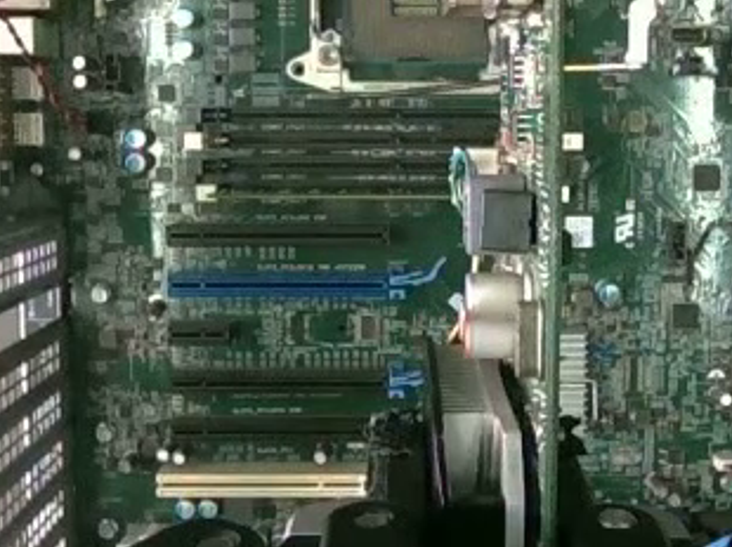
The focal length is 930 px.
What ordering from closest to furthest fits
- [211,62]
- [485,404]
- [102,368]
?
[485,404], [211,62], [102,368]

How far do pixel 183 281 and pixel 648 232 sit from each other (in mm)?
192

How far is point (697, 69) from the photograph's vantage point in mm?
362

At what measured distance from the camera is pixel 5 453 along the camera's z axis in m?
0.337

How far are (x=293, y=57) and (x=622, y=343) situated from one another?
0.180 m

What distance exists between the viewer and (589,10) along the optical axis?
0.365m

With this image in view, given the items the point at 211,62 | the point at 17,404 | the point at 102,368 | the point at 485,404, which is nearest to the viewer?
the point at 485,404

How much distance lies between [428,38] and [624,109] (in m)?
0.085

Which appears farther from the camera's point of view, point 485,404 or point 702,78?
point 702,78

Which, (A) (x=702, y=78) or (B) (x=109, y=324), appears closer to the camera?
(A) (x=702, y=78)

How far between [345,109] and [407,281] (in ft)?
0.242

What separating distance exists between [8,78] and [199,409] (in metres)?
0.154

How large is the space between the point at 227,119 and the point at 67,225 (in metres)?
0.081

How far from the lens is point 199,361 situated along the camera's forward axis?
0.396m

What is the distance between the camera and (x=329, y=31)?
0.368m

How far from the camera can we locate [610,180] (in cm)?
37.6

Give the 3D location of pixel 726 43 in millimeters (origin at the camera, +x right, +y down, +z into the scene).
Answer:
(147, -94, 364)

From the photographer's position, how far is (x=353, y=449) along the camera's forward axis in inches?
15.64

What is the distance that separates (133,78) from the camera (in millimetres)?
378

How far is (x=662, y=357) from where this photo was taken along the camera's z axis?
1.271 ft

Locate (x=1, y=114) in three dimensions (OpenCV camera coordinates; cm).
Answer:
(-14.2, -6.2, 36.6)

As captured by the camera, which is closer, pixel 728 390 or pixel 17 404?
pixel 17 404

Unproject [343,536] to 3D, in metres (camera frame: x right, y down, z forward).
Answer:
(-0.002, 0.029, 0.108)
